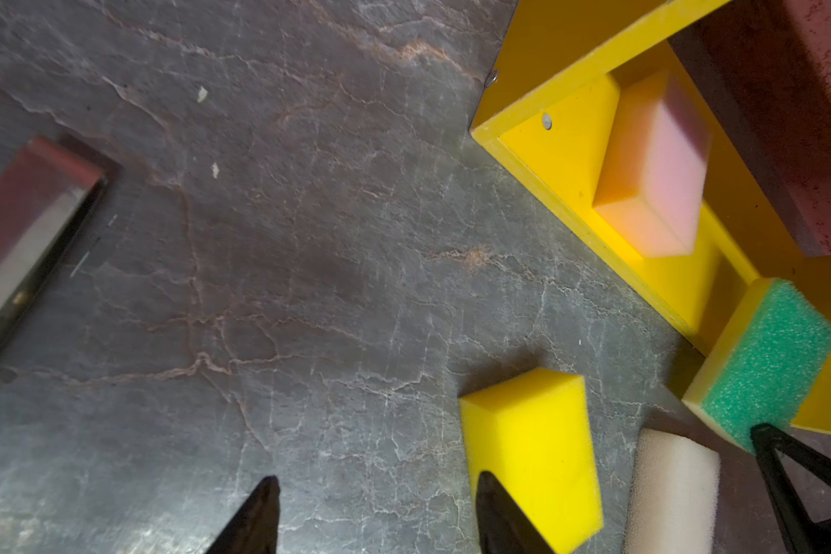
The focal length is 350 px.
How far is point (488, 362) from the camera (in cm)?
20.9
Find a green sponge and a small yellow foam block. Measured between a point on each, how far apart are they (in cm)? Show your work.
Green sponge: at (757, 376), depth: about 26.8 cm
Small yellow foam block: at (525, 419), depth: about 17.8 cm
Gap in the image plane: about 21.6 cm
Depth gap = 26.8 - 17.8 = 9.0 cm
Straight-line distance = sqrt(gap in the image plane^2 + depth gap^2) = sqrt(21.6^2 + 9.0^2) = 23.4 cm
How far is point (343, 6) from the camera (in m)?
0.17
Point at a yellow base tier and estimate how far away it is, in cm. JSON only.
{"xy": [559, 80], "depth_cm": 15.8}
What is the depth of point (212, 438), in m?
0.14
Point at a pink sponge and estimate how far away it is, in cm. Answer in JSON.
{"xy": [649, 190], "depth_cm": 22.0}
